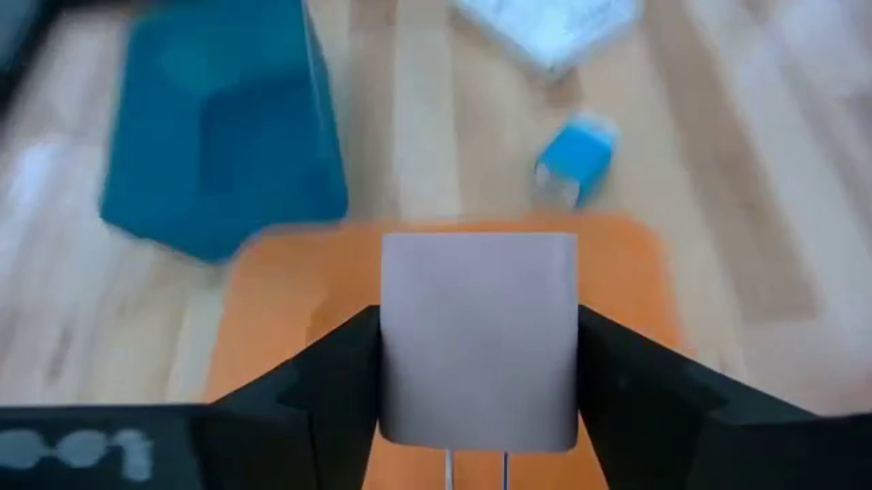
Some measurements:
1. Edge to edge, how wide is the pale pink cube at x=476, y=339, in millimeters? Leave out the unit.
39
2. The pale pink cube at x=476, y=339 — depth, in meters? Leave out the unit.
0.087
